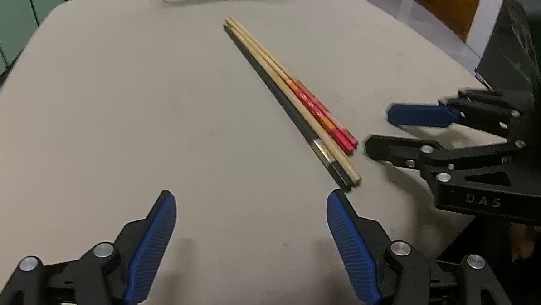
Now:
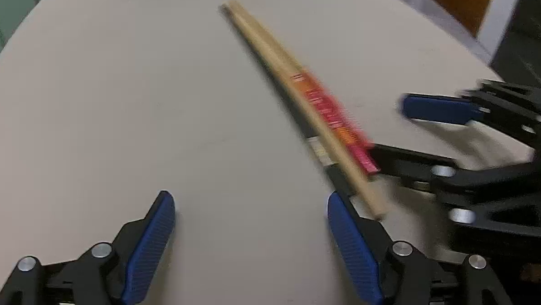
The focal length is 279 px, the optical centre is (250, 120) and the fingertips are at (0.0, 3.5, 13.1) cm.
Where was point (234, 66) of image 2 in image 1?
[236, 75]
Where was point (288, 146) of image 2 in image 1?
[287, 146]
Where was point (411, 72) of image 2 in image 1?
[395, 78]
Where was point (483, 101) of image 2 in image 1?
[461, 106]
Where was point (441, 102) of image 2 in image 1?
[424, 109]
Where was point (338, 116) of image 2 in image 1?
[330, 118]
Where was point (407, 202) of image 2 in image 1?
[399, 184]
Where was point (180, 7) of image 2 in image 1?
[183, 23]
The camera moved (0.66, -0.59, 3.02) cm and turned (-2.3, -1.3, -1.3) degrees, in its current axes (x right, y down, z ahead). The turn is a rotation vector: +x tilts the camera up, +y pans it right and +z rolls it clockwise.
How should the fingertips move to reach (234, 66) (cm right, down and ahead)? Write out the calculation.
In image 1: (236, 75)
Lens distortion: small
Without the rotation = (236, 75) rotated by (2.3, 1.3, 1.3) degrees = (243, 63)
Shift in x = 243 - 234 = 9 px, too small to triangulate
Depth by eye: about 20.9 cm
Right of the camera: about -1.2 cm
Down from the camera: about -4.2 cm
Offset = (right, down, depth) - fingertips = (-1.2, -4.2, 20.9) - (0.0, 3.5, 13.1) = (-1.2, -7.7, 7.8) cm
Between the fingers? no
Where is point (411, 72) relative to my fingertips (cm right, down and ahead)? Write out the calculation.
In image 1: (395, 78)
Lens distortion: too large to triangulate
Depth by eye: about 21.9 cm
Right of the camera: about 14.6 cm
Down from the camera: about -4.4 cm
Offset = (right, down, depth) - fingertips = (14.6, -4.4, 21.9) - (0.0, 3.5, 13.1) = (14.6, -7.9, 8.8) cm
Between the fingers? no
